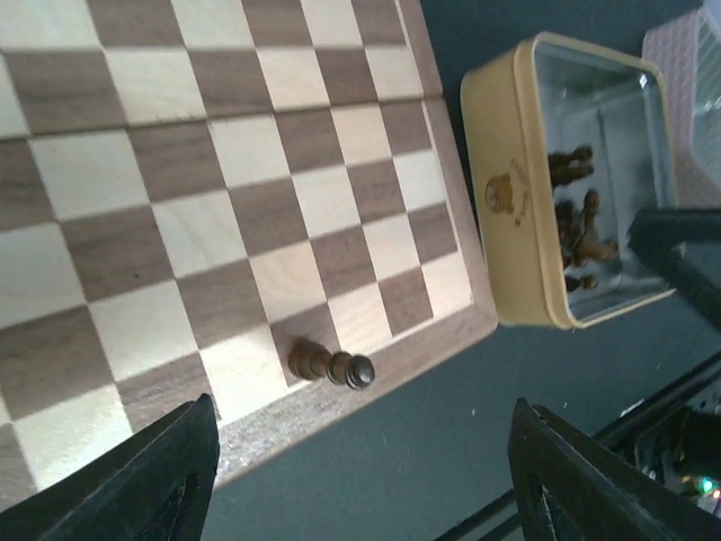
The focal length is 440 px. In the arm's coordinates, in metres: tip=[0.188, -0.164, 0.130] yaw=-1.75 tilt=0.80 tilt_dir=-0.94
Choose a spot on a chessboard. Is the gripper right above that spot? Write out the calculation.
Chessboard: at (204, 216)
Spot straight below the gripper: (220, 374)
Error right in the picture ≈ -0.009 m
Error up in the picture ≈ 0.063 m
Picture right, in the arm's axes = (cos(yaw), sin(yaw)) = (cos(-1.75), sin(-1.75)) = (-0.178, -0.984)
Picture up, in the arm's axes = (-sin(yaw), cos(yaw)) = (0.984, -0.178)
Move = error right × picture right + error up × picture up = -0.009 × (-0.178, -0.984) + 0.063 × (0.984, -0.178) = (0.064, -0.002) m
New position = tip + move = (0.188, -0.164) + (0.064, -0.002) = (0.252, -0.166) m
Length of the move = √(0.064² + (-0.002)²) = 0.064 m
Lined up (within 0.02 m)? 0.064 ≥ 0.02, so no
